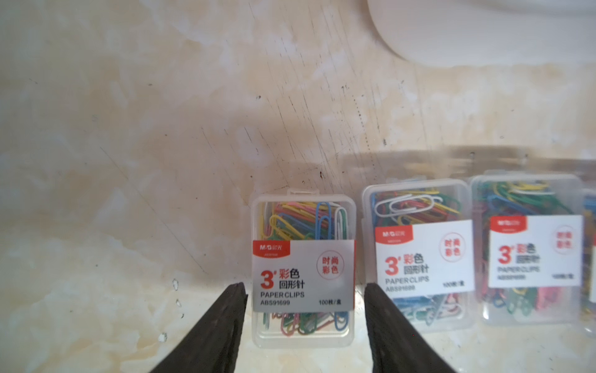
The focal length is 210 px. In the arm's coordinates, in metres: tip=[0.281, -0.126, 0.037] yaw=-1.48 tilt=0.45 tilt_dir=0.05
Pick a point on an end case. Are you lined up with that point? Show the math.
End case: pixel (303, 226)
Spot straight below the gripper: (299, 295)
Error right in the picture ≈ 0.002 m
Error up in the picture ≈ 0.030 m
Picture right, in the arm's axes = (cos(yaw), sin(yaw)) = (cos(-1.48), sin(-1.48)) = (0.091, -0.996)
Picture up, in the arm's axes = (-sin(yaw), cos(yaw)) = (0.996, 0.091)
Move = error right · picture right + error up · picture up = 0.002 · (0.091, -0.996) + 0.030 · (0.996, 0.091) = (0.030, 0.001) m
Goal = tip + move = (0.281, -0.126) + (0.030, 0.001) = (0.311, -0.125) m
Length of the move = √(0.030² + 0.001²) = 0.030 m
Lined up (within 0.02 m)? 0.030 ≥ 0.02, so no
